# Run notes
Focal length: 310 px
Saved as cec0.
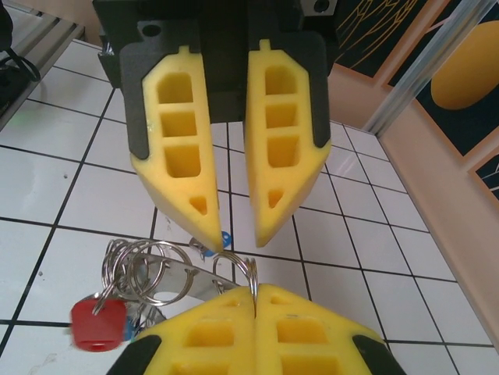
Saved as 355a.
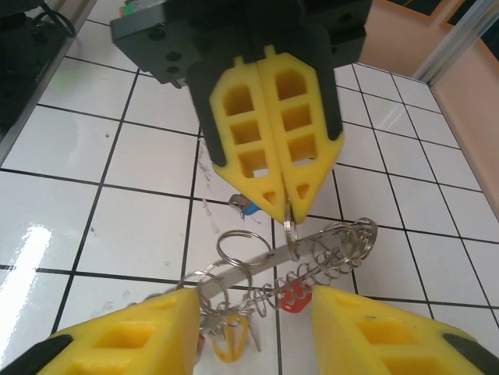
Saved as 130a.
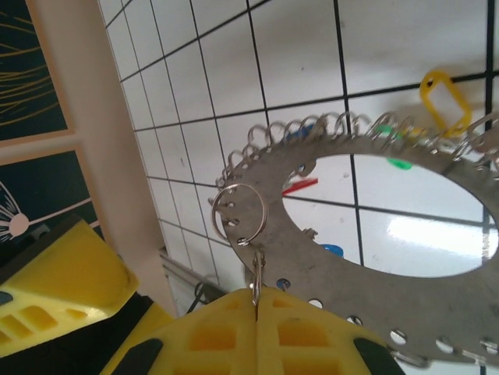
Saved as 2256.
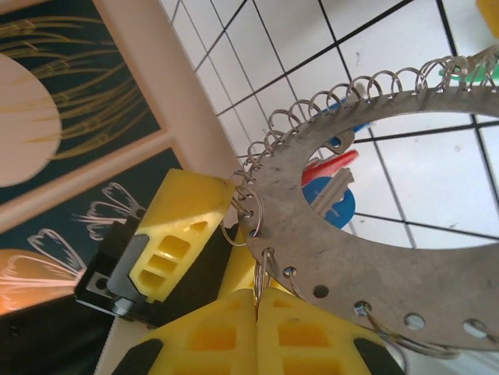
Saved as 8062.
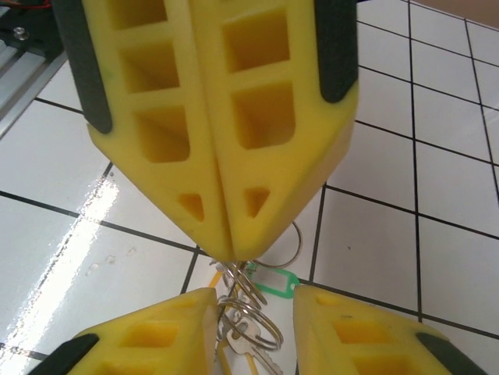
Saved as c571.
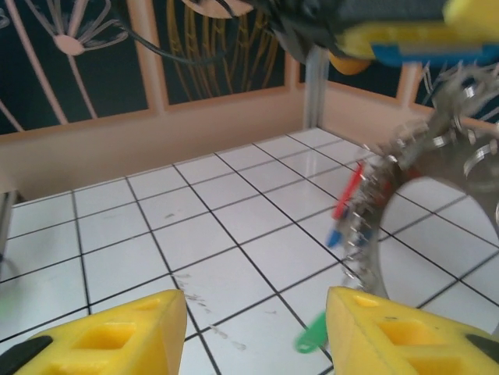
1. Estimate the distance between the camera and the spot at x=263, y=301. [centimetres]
~35.8cm
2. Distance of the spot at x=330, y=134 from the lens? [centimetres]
~79.2cm
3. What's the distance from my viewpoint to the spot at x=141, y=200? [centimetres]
~55.2cm
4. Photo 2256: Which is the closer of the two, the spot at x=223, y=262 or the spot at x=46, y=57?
The spot at x=223, y=262
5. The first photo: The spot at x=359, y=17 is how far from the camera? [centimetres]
~63.6cm
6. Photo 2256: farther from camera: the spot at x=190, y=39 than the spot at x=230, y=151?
No
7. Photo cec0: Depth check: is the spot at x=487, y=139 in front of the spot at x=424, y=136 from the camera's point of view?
Yes
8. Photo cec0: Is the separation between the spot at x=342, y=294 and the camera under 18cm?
No
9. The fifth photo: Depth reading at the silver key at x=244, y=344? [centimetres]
~23.0cm
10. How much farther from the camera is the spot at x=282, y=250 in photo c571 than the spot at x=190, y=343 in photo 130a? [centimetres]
36.4cm
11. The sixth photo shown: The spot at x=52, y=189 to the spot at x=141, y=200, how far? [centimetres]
~22.0cm
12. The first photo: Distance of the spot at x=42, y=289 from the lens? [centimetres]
~28.1cm
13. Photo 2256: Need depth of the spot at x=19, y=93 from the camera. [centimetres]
~58.5cm
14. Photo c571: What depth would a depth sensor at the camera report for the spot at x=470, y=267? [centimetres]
~38.8cm
